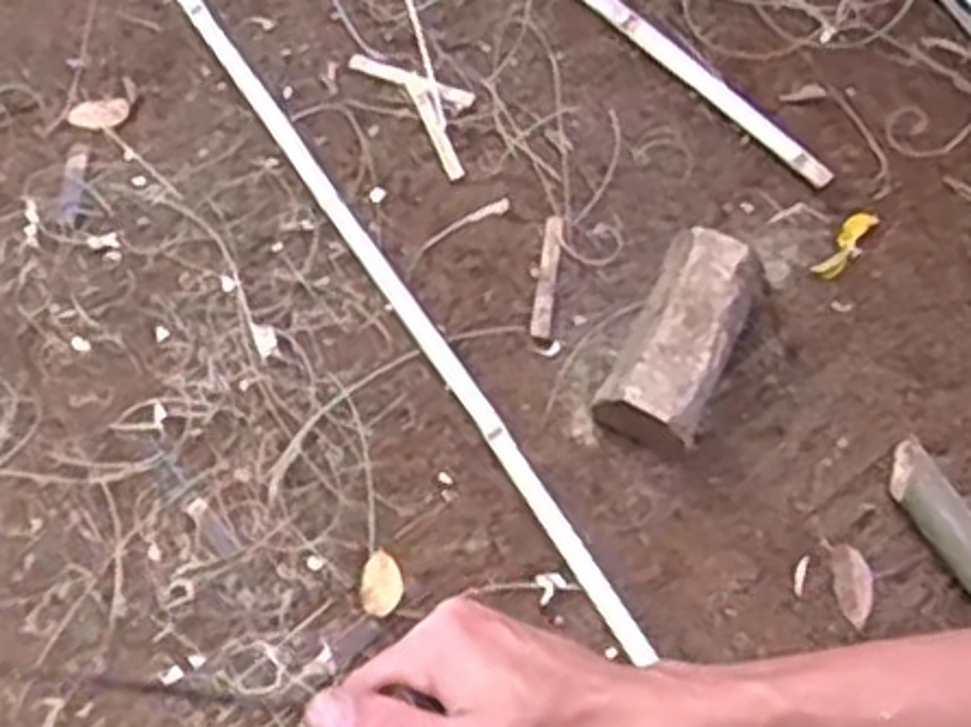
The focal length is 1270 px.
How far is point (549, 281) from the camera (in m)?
1.814
